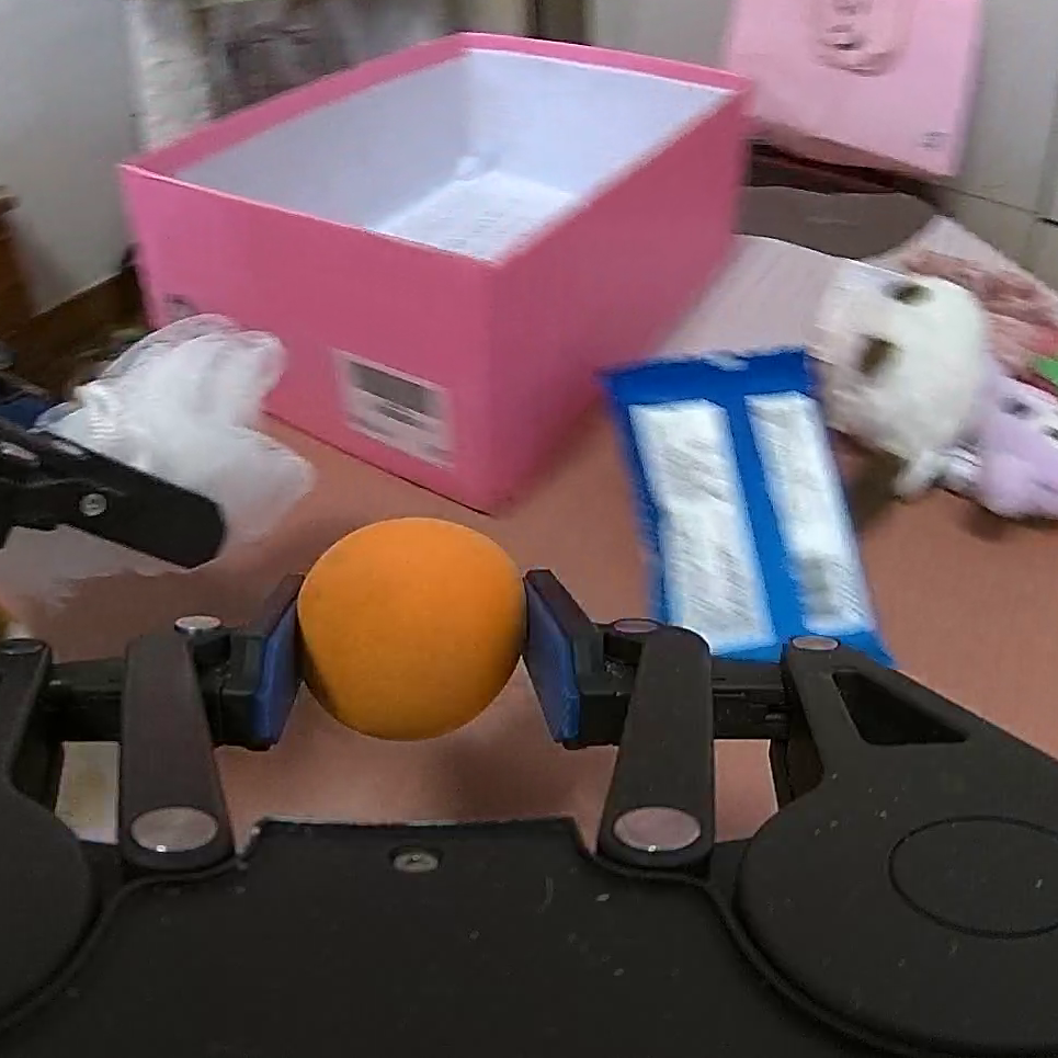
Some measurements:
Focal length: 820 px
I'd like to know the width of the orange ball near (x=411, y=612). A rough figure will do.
About 34 mm across.
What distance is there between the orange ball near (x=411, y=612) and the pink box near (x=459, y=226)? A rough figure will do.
The distance is about 419 mm.
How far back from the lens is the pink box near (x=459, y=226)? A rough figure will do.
Its depth is about 508 mm.
